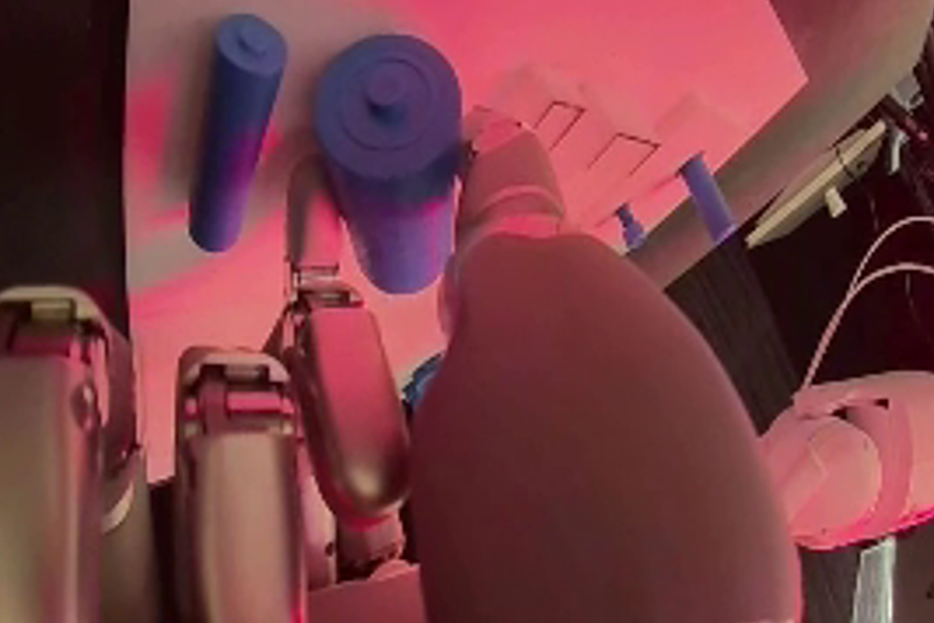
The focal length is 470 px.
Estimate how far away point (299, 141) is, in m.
0.119
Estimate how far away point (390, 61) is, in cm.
10.2
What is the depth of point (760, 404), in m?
1.688
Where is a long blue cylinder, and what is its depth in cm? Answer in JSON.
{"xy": [250, 54], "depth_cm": 7.8}
